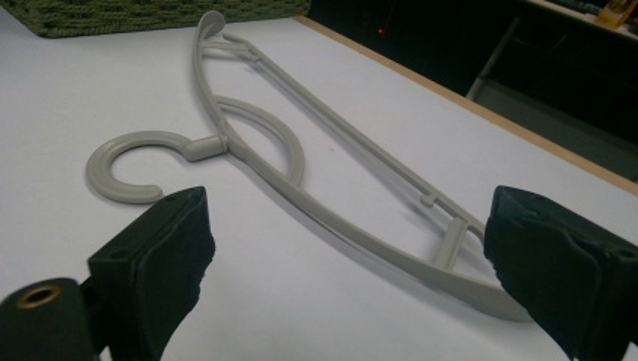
For the spot at pixel (470,36) and the spot at pixel (227,53), which is farther from the camera?
spot at pixel (470,36)

Any idea how far the spot at pixel (244,145) is from the spot at pixel (62,253)? [inches] A rough figure will do. Digits only.
5

So how far away from us is the spot at pixel (244,145) in this picture? [inches] A rough figure will do. Digits only.
9

camera to the spot at pixel (540,152) distance pls
[inches] A rough figure will do. Digits only.
14

Which is the more faraway one, the spot at pixel (246,158) or the spot at pixel (626,128)?
spot at pixel (626,128)

Estimate the true distance between the spot at pixel (470,36) and the spot at pixel (626,128). [inches] A rough figure will do. Digits only.
31

